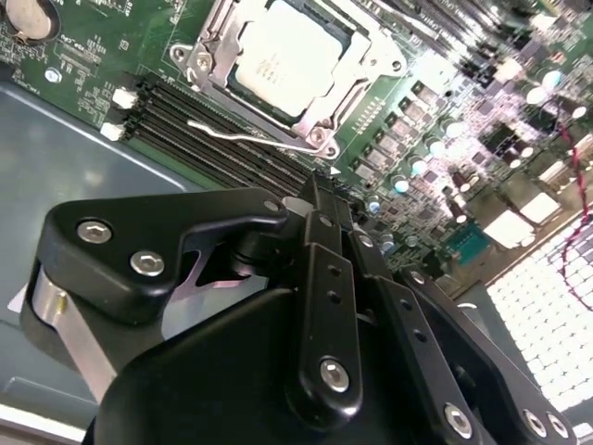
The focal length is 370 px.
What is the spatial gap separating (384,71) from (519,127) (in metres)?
0.083

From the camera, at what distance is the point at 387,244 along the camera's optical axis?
0.235m

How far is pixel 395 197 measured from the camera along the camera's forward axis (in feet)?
0.741

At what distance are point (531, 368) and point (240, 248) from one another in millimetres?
155

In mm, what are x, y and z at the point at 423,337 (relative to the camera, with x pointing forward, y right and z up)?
(83, 29, -27)

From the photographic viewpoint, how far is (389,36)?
6.84 inches

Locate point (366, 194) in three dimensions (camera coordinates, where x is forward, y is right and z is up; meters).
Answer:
(0.225, 0.044, 0.016)

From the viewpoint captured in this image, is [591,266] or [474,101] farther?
[474,101]

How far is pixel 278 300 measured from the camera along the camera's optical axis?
8.4 cm

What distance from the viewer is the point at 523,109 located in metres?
0.193

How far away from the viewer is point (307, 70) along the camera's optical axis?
0.588 feet

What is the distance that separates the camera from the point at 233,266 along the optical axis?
0.108 meters

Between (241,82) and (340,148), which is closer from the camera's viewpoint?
(241,82)

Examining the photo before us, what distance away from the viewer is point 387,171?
0.216m

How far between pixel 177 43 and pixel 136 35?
20 mm

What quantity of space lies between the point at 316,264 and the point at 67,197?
13.4 centimetres

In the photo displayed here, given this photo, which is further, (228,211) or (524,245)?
(524,245)

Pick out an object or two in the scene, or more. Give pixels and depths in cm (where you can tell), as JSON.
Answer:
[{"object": "cpu", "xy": [283, 57], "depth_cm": 17.6}, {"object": "thin wire retention lever", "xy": [251, 140]}]
